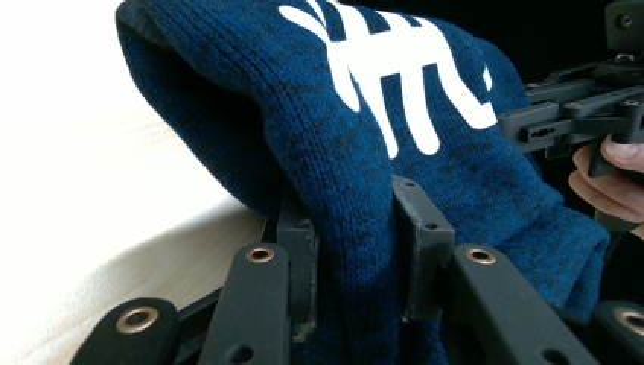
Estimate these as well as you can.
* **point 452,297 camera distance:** 69 mm
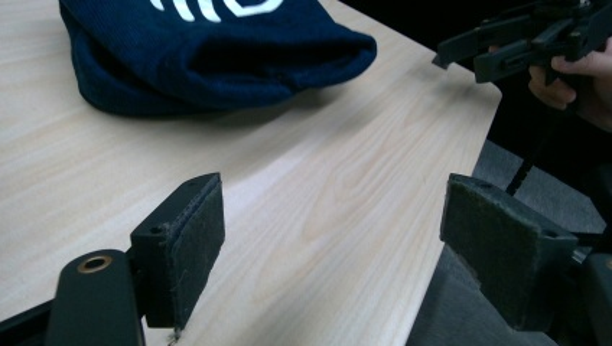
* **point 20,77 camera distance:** 198 mm
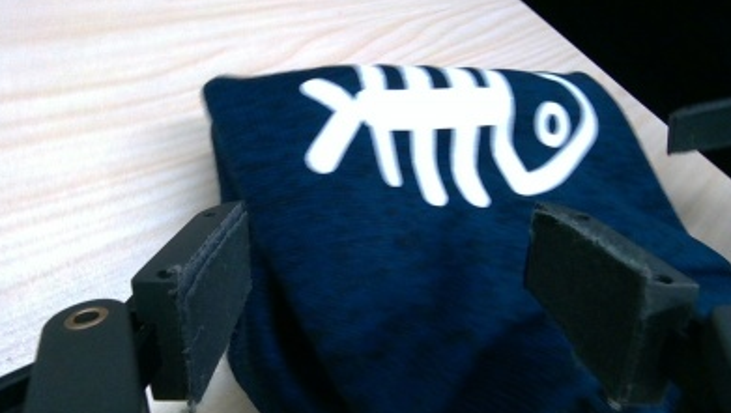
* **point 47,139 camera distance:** 152 mm
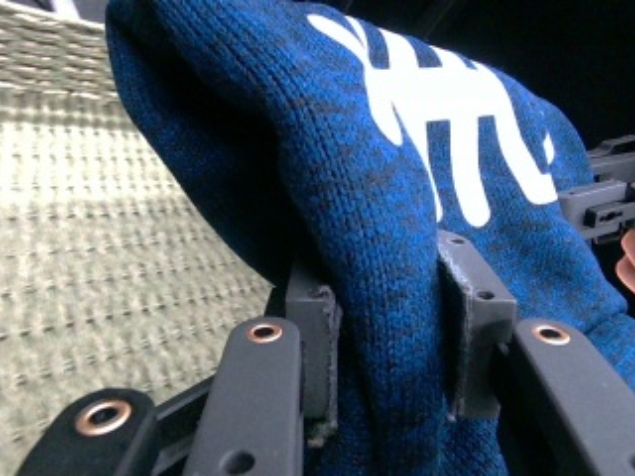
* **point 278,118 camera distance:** 78 mm
